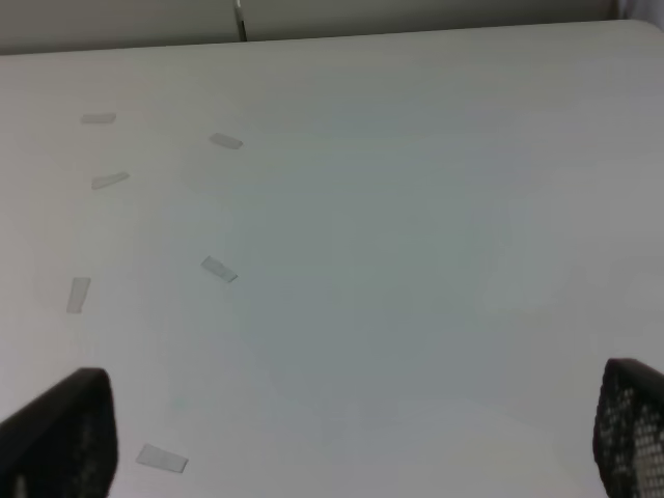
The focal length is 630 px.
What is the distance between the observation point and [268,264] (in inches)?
18.90

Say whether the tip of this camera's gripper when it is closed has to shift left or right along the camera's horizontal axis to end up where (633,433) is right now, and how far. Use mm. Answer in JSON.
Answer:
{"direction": "right", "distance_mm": 51}

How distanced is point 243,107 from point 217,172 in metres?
0.091

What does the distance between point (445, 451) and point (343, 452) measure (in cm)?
6.1

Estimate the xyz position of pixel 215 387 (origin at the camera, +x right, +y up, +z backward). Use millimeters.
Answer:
(-78, -90, -415)

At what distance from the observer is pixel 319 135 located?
0.574 m

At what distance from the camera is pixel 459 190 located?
20.50 inches

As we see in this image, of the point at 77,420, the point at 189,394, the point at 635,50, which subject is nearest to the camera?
the point at 77,420

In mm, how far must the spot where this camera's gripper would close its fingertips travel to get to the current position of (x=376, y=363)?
304

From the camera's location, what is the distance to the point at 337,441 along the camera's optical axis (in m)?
0.387

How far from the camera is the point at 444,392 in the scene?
15.91 inches

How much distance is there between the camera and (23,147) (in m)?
0.583

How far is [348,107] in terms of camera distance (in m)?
0.599

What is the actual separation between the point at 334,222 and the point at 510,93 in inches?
8.99

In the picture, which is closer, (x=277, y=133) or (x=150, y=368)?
(x=150, y=368)

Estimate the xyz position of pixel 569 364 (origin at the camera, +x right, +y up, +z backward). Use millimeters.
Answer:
(152, -74, -413)

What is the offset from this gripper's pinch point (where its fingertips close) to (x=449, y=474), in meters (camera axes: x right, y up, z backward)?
(0.065, -0.101, -0.250)

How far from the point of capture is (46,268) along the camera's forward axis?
48.9cm

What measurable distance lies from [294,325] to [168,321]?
9.0 cm

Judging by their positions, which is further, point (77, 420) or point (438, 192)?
point (438, 192)

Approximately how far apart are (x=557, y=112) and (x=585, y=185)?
0.094m

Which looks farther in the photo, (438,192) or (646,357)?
(438,192)

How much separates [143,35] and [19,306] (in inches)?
14.07

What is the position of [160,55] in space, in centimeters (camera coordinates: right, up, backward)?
(-18.3, 20.5, -67.1)

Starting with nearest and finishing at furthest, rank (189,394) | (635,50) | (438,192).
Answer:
1. (189,394)
2. (438,192)
3. (635,50)

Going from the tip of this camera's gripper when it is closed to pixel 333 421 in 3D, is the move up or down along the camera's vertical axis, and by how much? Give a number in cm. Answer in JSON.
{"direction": "down", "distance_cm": 7.7}

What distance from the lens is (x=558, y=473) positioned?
1.207 feet
